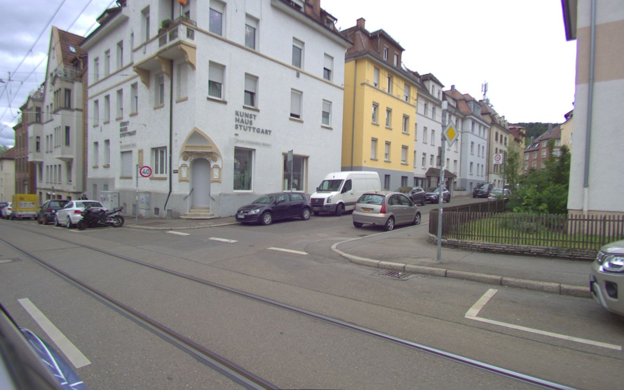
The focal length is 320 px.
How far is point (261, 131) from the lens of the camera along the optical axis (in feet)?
62.2

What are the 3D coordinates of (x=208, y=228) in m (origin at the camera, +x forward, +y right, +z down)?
(14.39, -4.39, 1.49)

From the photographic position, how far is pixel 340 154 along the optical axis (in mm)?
24687

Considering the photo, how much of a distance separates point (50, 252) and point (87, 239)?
2.95 m

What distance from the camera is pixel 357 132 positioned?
1077 inches

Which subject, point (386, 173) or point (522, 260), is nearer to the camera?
point (522, 260)

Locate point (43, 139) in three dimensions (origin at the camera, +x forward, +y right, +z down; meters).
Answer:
(36.88, -29.96, -5.97)

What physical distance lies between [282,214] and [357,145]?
14.0 metres

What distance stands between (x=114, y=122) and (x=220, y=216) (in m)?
12.4

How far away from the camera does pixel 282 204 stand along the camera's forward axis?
15457mm

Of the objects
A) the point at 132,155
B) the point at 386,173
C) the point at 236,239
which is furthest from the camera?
the point at 386,173

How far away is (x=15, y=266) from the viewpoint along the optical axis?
7.21 meters

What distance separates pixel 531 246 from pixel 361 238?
522cm

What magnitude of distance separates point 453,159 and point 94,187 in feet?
141

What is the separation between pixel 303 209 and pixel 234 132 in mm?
5635

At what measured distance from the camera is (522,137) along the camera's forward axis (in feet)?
253

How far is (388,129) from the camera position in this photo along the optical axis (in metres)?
30.1

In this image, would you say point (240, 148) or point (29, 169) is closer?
point (240, 148)

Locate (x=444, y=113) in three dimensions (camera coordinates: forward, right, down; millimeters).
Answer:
(6823, 2887, -1641)

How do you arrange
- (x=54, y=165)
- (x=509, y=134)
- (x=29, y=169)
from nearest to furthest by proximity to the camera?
(x=54, y=165), (x=29, y=169), (x=509, y=134)

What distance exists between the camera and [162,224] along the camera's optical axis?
16282 millimetres

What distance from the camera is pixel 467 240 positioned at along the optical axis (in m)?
8.00

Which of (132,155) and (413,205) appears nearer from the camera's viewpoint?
(413,205)
